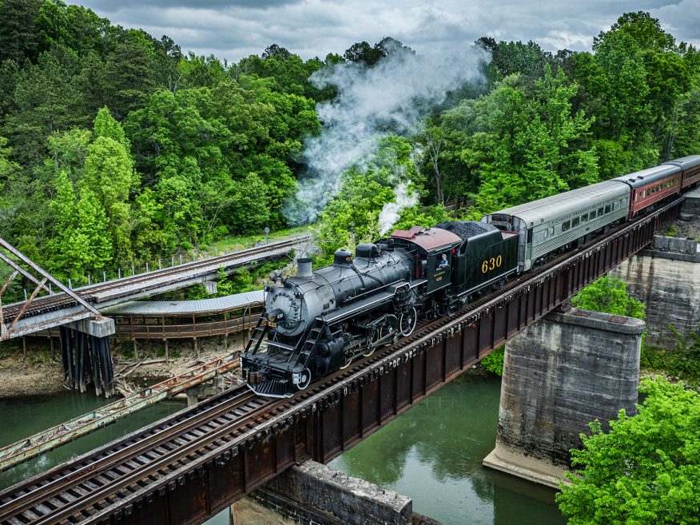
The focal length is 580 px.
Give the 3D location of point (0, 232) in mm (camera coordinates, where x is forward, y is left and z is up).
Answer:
(35089, 21198, 1840)

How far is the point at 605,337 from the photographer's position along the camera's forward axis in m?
25.3

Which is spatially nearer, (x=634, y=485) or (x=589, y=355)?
(x=634, y=485)

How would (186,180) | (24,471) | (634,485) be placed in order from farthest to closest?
(186,180)
(24,471)
(634,485)

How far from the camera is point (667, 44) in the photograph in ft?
250

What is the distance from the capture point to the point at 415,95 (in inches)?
2490

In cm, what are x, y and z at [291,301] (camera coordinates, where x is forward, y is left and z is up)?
(1499, 152, -102)

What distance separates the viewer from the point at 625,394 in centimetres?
2518

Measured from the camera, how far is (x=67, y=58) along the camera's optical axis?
181ft

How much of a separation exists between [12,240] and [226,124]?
69.0ft

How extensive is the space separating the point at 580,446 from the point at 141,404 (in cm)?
1919

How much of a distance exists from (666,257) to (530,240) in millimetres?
17333

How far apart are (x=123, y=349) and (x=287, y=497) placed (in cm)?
2471

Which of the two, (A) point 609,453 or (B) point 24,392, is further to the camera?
(B) point 24,392

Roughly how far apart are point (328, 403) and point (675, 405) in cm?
897

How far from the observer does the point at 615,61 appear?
5137 cm

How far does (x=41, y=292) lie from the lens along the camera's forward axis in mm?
34354

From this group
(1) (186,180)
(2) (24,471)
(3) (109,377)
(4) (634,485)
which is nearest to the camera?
(4) (634,485)

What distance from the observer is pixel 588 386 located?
84.7 ft

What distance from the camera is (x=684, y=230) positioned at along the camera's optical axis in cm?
4526

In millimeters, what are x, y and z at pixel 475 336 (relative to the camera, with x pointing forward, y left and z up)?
(20101, -4367, -2567)

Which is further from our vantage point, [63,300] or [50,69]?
[50,69]

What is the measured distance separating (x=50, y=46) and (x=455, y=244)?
197 feet
